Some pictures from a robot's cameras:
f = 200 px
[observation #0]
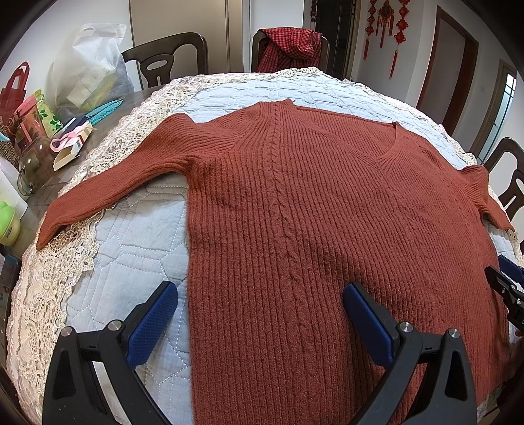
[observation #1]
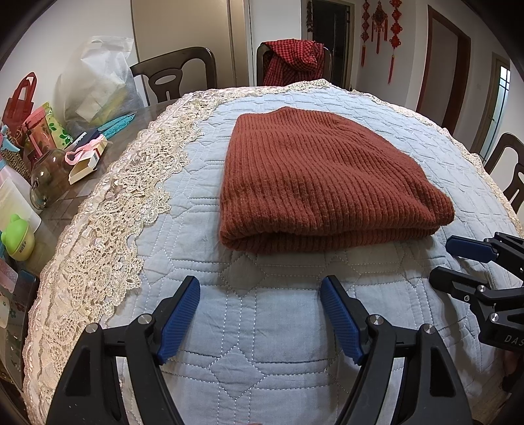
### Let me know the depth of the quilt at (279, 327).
The quilt at (279, 327) sits about 102 millimetres away.

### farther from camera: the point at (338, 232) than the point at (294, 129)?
No.

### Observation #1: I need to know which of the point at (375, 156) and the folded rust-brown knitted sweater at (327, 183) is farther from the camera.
The point at (375, 156).

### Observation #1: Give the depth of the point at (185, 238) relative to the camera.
I'd say 143 millimetres.

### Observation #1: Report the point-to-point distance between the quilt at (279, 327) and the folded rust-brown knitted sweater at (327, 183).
Around 89 millimetres.

